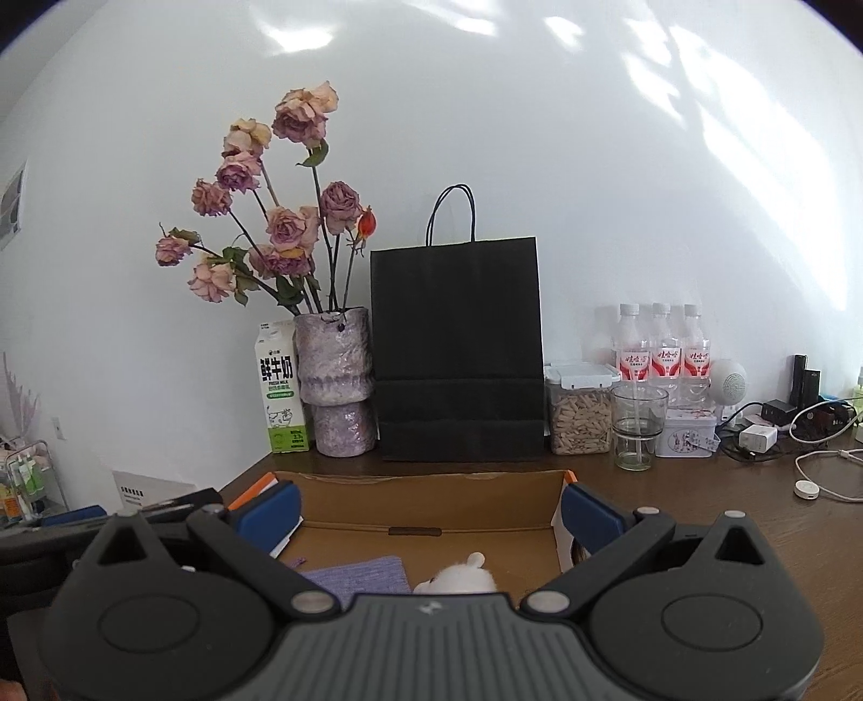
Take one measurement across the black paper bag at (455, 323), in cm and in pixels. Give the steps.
True size ~ 24.6 cm
Edges: (372, 327), (540, 320)
Apparent size = sqrt((540 - 372)**2 + (327 - 320)**2) = 168 px
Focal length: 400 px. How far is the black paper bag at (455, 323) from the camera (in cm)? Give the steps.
Distance = focal length * true size / apparent size = 400 * 24.6 / 168 = 58.6 cm
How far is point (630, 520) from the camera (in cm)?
8.8
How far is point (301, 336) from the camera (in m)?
0.612
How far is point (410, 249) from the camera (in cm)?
57.2
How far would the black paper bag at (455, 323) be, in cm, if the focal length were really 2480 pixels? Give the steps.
Distance = focal length * true size / apparent size = 2480 * 24.6 / 168 = 363.1 cm
